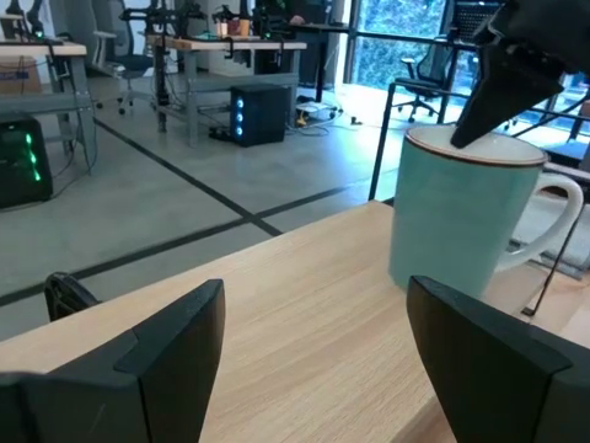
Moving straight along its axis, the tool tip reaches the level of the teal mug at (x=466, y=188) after 18 centimetres.
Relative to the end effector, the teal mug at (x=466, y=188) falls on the right.
